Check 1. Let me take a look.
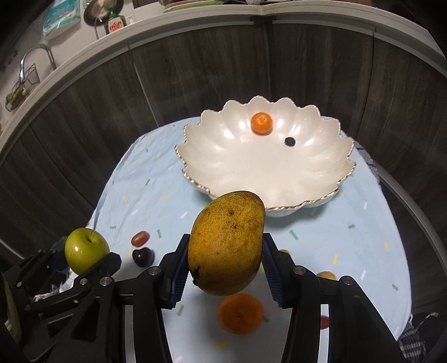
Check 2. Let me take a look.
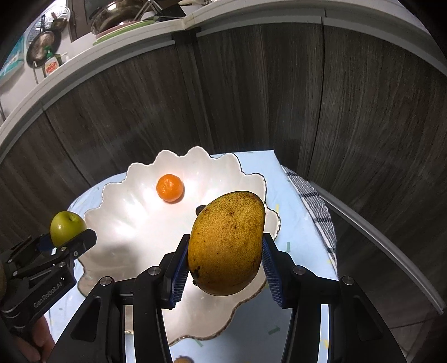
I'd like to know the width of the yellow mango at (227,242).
45 mm

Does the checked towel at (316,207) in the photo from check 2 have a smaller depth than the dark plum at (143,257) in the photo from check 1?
no

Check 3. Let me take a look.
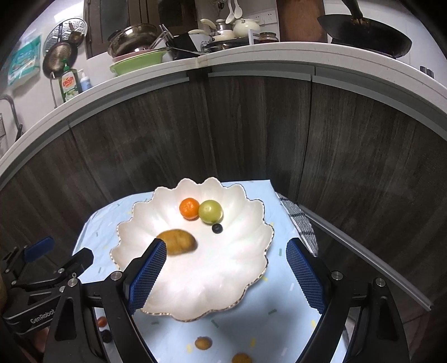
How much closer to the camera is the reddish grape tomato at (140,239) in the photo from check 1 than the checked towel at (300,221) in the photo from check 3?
113 mm

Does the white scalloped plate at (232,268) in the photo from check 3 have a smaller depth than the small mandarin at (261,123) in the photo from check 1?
yes

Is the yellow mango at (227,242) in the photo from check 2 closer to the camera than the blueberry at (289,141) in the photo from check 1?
yes

